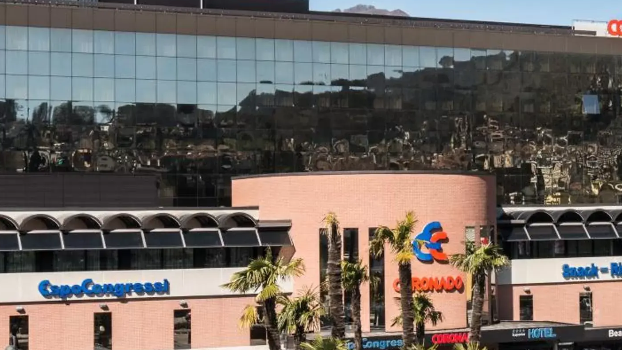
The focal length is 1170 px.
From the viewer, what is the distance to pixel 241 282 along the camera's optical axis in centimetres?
2701

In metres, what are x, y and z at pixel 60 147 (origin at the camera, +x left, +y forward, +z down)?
(14.11, 68.26, -1.52)

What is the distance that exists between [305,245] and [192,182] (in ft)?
44.7

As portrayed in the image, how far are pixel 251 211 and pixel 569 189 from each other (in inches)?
1048

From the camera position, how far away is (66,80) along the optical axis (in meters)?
68.3

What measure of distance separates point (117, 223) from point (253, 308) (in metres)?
33.2

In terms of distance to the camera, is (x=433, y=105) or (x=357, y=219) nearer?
(x=357, y=219)

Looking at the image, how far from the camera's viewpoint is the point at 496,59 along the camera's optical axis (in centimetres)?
7705

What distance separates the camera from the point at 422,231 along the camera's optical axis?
188 feet

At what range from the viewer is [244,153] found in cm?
7128

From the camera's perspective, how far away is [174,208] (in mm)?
61278

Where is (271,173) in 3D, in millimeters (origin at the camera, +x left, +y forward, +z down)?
(2256, 68227, -65)

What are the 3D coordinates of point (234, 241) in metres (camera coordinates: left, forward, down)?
(3.87, 60.04, 3.41)

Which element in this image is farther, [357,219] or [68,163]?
[68,163]

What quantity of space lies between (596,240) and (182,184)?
24.9 meters

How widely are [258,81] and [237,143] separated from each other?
13.0 ft

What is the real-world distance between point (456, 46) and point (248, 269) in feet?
169

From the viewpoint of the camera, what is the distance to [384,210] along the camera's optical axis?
5710 centimetres

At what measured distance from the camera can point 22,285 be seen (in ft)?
185

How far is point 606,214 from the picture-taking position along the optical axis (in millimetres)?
69428

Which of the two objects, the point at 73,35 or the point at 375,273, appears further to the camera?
the point at 73,35
